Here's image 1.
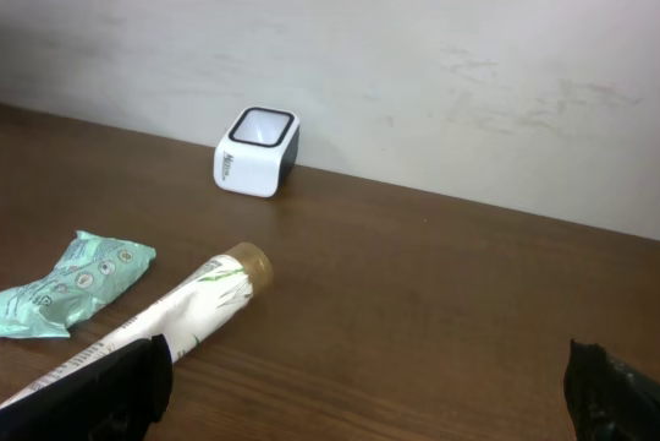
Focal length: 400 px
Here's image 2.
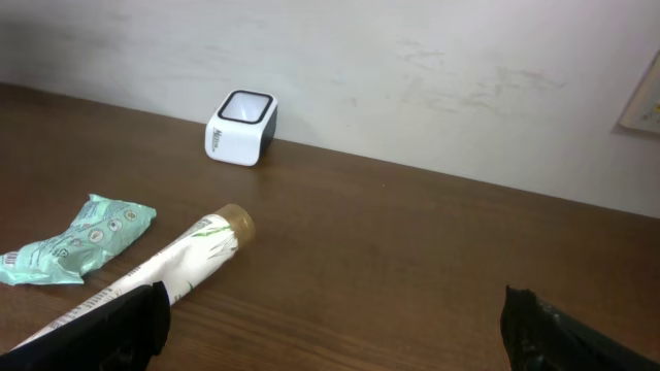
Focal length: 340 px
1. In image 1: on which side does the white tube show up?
left
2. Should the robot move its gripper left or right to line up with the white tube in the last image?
left
